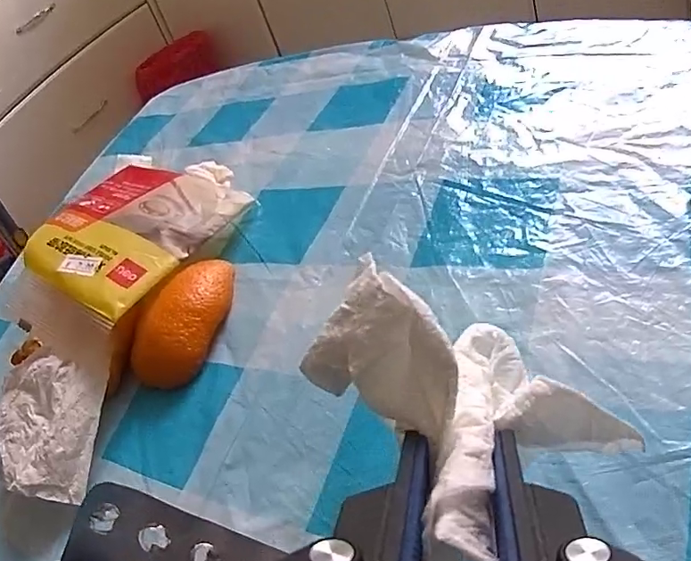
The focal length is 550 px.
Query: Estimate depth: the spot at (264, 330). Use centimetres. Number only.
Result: 23.0
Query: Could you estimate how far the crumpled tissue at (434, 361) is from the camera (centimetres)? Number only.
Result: 11.2
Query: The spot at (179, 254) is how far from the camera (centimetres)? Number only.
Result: 25.5
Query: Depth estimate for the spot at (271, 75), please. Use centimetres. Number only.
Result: 43.7
